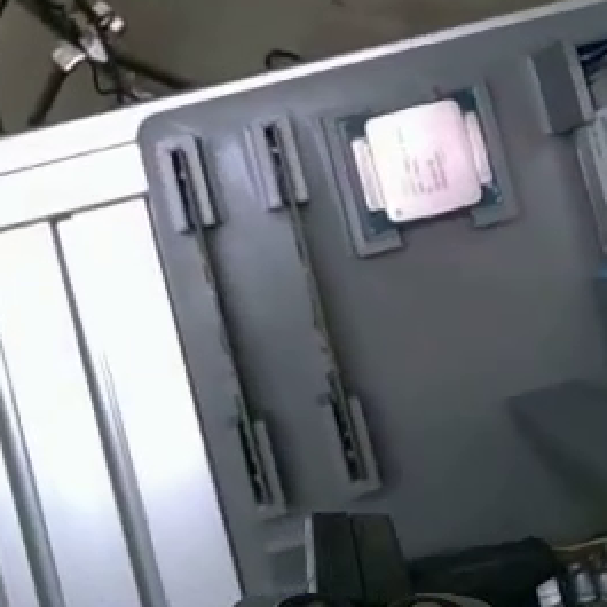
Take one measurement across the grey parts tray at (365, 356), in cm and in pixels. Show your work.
Real size ≈ 16.5 cm
Opposite edges: (190, 370), (596, 265)
Size in pixels = √((596 − 190)² + (370 − 265)²) = 419 px
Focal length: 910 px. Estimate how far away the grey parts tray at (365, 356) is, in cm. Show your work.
Distance = focal length × real size / size in pixels = 910 × 16.5 / 419 = 35.8 cm
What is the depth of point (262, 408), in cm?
35.1
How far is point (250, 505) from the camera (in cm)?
33.3
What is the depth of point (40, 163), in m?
0.37
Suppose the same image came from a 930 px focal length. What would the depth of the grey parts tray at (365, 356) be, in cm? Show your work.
Distance = focal length × real size / size in pixels = 930 × 16.5 / 419 = 36.6 cm
